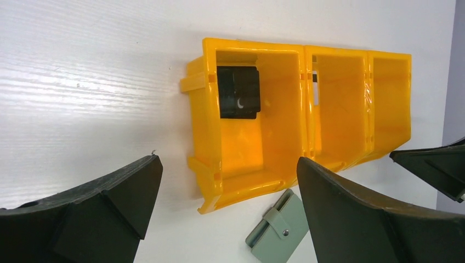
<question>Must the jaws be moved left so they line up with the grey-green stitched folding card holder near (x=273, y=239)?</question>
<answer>no</answer>
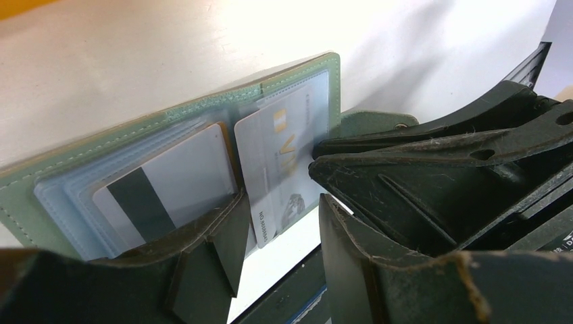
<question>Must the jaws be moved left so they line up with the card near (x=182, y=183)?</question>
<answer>yes</answer>
